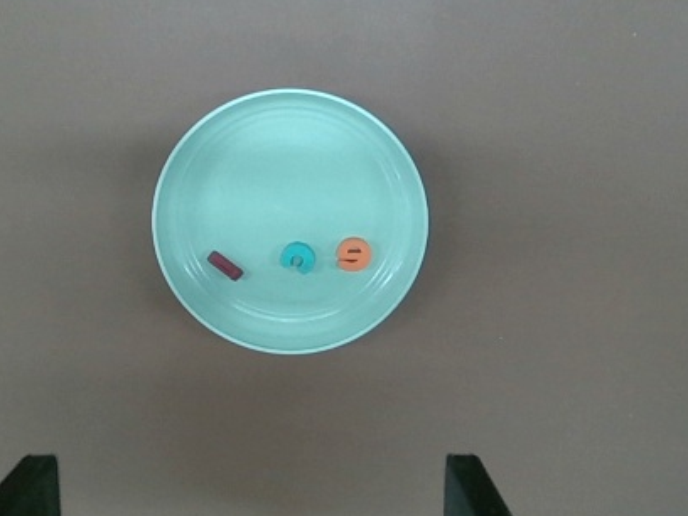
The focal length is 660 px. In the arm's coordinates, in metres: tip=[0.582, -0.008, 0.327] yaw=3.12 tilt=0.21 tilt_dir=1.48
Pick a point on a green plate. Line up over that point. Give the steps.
Green plate: at (280, 167)
Where the gripper would land: (286, 173)
Error right in the picture ≈ -0.004 m
Error up in the picture ≈ 0.004 m
Picture right, in the arm's axes = (cos(yaw), sin(yaw)) = (cos(3.12), sin(3.12)) = (-1.000, 0.022)
Picture up, in the arm's axes = (-sin(yaw), cos(yaw)) = (-0.022, -1.000)
Move = error right · picture right + error up · picture up = -0.004 · (-1.000, 0.022) + 0.004 · (-0.022, -1.000) = (0.004, -0.004) m
Target = tip + move = (0.582, -0.008) + (0.004, -0.004) = (0.586, -0.012) m
Length of the move = √(0.004² + (-0.004)²) = 0.006 m
Lined up already (within 0.02 m)? 0.006 < 0.02, so yes
